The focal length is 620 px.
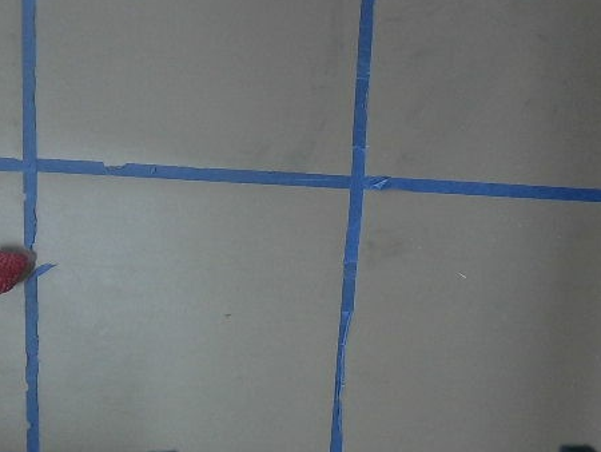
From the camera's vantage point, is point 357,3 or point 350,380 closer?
point 357,3

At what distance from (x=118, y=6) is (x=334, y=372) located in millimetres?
318

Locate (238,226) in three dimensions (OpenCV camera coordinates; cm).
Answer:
(-4.7, 0.1, 47.3)

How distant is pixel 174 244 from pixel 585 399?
1.149 feet

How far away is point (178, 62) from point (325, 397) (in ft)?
0.919

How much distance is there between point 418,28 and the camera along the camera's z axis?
45.4 cm

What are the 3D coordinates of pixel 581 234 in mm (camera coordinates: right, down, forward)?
(218, 7, 474)

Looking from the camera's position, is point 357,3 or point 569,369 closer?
point 357,3

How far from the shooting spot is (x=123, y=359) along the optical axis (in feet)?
1.593

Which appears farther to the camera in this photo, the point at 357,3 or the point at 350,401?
the point at 350,401

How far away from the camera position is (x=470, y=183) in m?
0.469

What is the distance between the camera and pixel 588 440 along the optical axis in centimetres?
49.6

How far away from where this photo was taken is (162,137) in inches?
18.26

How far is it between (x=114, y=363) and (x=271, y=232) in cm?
16.1

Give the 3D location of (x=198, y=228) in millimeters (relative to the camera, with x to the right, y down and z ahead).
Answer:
(-77, 2, 473)

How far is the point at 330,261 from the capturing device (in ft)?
1.564

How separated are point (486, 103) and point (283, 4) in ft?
0.545

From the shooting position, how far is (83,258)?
475 mm

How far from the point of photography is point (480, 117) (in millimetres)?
462

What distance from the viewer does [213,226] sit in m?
0.473

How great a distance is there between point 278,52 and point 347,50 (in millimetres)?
51
